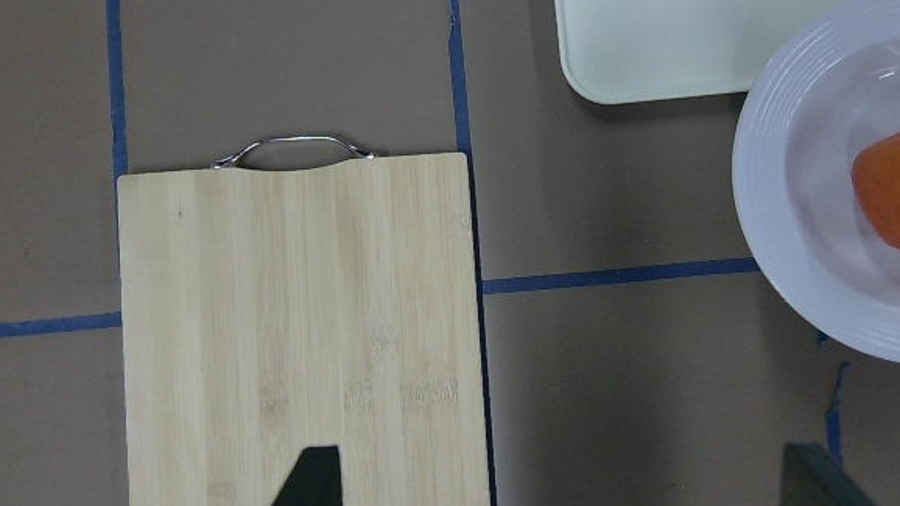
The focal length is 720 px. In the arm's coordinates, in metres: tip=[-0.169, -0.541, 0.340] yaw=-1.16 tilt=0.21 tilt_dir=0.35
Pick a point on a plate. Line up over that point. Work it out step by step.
Plate: pixel (894, 61)
Where the gripper would land: (516, 335)
Offset right in the picture ≈ 0.251 m
Offset up in the picture ≈ 0.175 m
Picture right, in the arm's axes = (cos(yaw), sin(yaw)) = (cos(-1.16), sin(-1.16)) = (0.399, -0.917)
Picture up, in the arm's axes = (-sin(yaw), cos(yaw)) = (0.917, 0.399)
Move = offset right · picture right + offset up · picture up = 0.251 · (0.399, -0.917) + 0.175 · (0.917, 0.399) = (0.261, -0.160) m
New position = tip + move = (-0.169, -0.541) + (0.261, -0.160) = (0.092, -0.701) m
Length of the move = √(0.261² + (-0.160)²) = 0.306 m
Lined up before moving (within 0.02 m)? 0.306 ≥ 0.02, so no
